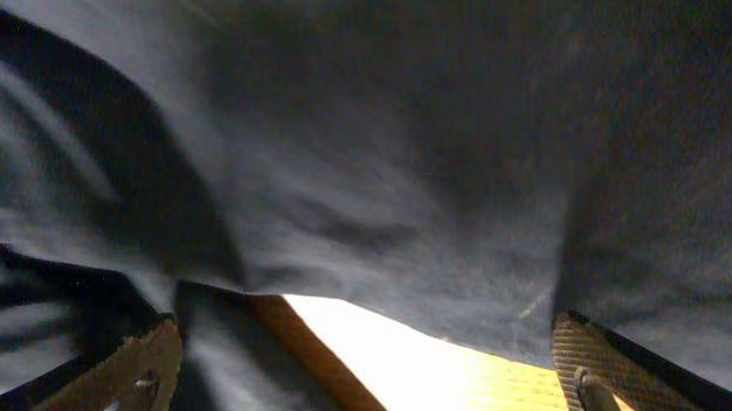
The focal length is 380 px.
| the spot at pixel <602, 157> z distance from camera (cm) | 9 |
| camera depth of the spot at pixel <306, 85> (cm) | 9 |
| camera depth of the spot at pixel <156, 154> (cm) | 10 |
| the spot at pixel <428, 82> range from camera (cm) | 9 |
